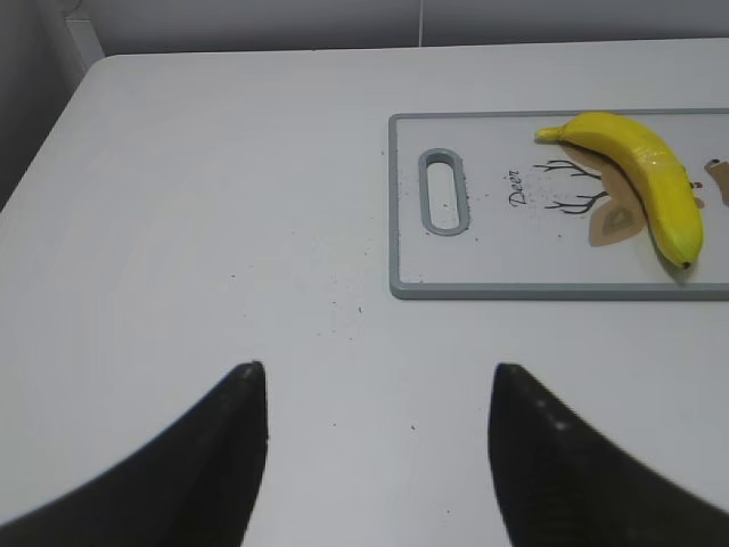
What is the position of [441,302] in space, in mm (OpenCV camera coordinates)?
(55, 36, 420)

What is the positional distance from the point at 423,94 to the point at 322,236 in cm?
22.3

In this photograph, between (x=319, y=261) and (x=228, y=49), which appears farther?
(x=228, y=49)

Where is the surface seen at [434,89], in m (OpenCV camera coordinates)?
(0.071, -0.177, 0.601)

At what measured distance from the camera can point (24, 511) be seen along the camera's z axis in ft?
1.09

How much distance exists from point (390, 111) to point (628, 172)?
23.6 cm

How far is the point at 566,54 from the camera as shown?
63.6 centimetres

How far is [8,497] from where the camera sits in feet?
1.11

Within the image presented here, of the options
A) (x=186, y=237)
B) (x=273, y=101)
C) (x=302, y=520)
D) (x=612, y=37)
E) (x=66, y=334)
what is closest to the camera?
(x=302, y=520)

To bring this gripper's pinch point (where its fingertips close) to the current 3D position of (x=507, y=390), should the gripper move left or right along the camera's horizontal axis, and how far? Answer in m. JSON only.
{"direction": "right", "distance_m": 0.024}

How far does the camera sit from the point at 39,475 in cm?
34.6

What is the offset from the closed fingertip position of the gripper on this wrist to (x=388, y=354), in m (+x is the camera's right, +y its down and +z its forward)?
(0.013, 0.038, 0.273)

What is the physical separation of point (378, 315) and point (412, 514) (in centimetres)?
14.0

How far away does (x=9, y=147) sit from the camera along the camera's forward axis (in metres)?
0.62

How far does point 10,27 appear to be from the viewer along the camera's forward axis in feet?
2.01

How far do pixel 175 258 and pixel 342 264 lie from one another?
13.7 centimetres

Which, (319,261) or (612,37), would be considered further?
(612,37)

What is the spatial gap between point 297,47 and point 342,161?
24.7 centimetres

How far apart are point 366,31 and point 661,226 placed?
42.2 cm

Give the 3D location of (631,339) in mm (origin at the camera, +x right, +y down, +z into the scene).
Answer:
(185, 59, 396)

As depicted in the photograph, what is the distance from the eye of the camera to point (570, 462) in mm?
80

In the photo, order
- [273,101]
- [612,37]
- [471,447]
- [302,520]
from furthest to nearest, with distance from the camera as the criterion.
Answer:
[612,37] → [273,101] → [471,447] → [302,520]

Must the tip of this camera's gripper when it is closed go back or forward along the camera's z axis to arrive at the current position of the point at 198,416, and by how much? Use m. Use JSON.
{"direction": "back", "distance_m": 0.027}

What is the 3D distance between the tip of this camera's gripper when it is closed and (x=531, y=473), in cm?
3.6

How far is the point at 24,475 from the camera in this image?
34.7 centimetres

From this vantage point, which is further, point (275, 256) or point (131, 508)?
point (275, 256)

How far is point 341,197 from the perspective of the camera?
0.50 metres
